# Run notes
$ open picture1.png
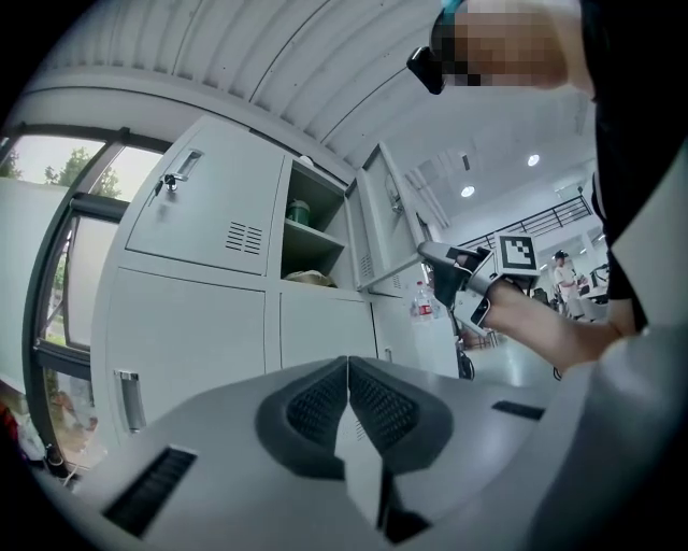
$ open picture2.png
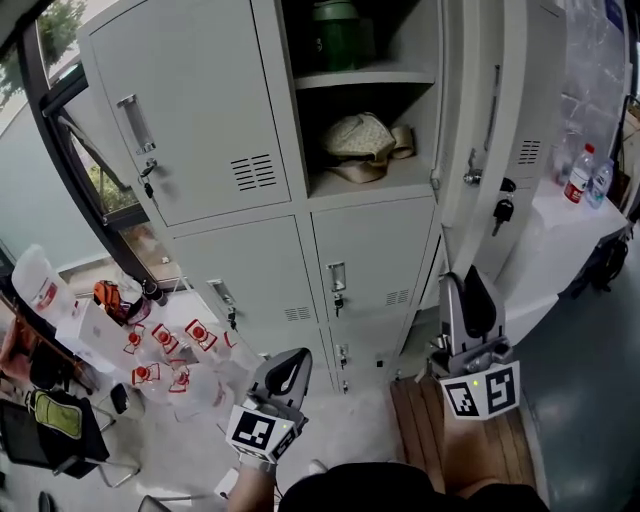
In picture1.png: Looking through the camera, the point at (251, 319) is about 25.7 centimetres away.
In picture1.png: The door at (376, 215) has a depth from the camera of 45.6 centimetres.
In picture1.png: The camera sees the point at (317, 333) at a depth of 34.2 centimetres.
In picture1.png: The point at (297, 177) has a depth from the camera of 51.2 centimetres.
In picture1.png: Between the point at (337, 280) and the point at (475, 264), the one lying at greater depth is the point at (337, 280).
